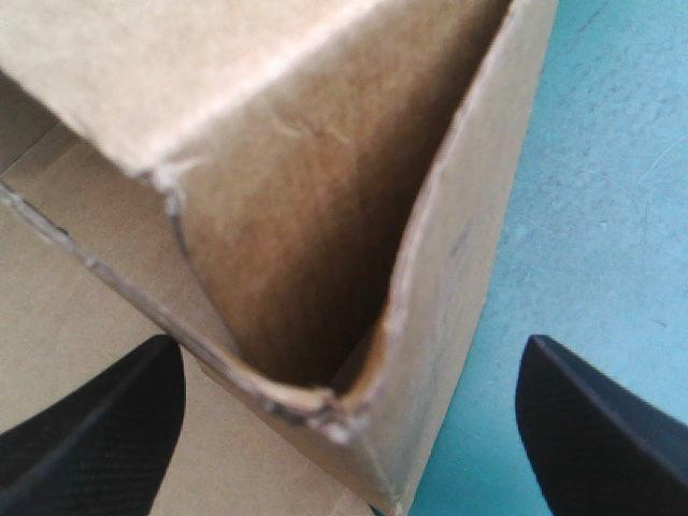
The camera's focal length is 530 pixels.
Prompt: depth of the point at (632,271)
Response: About 0.240 meters.

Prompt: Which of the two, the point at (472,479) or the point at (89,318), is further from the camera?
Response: The point at (89,318).

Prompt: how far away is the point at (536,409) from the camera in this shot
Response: About 0.111 meters.

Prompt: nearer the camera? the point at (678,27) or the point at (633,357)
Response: The point at (633,357).

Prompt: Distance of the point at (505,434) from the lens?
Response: About 0.225 meters.

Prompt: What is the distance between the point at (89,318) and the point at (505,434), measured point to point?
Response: About 0.211 meters.

